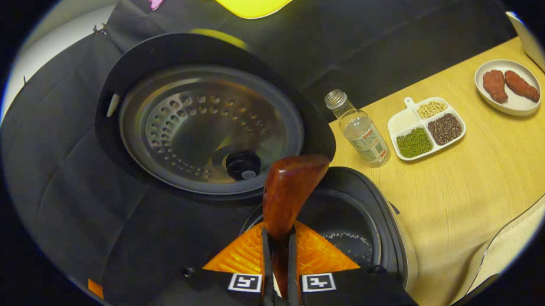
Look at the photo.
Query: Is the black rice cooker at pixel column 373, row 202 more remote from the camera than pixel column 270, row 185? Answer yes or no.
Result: Yes.
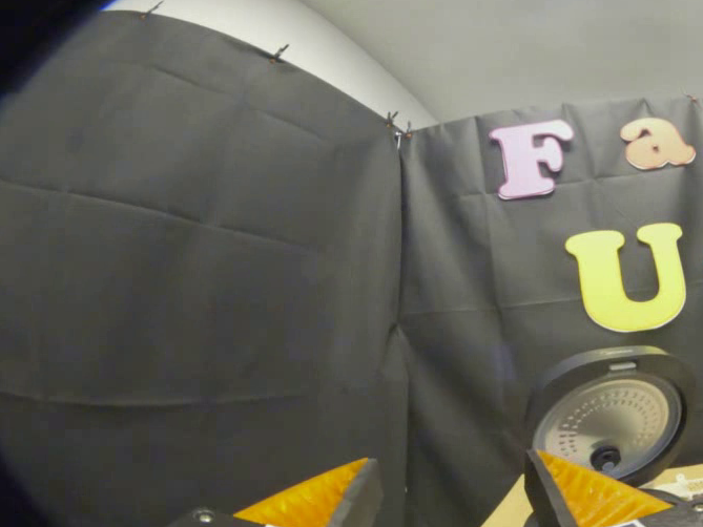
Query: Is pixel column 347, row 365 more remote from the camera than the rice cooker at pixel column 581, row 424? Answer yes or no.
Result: Yes.
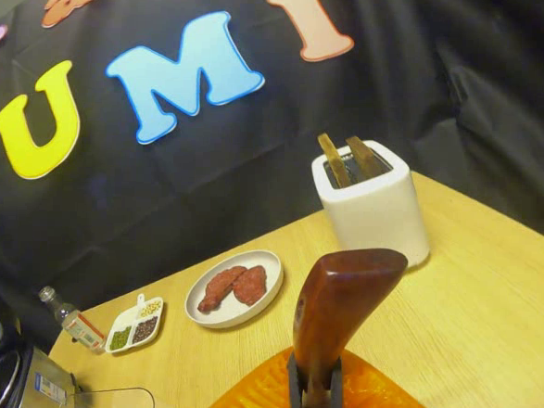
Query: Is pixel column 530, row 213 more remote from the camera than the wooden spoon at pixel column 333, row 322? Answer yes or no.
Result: Yes.
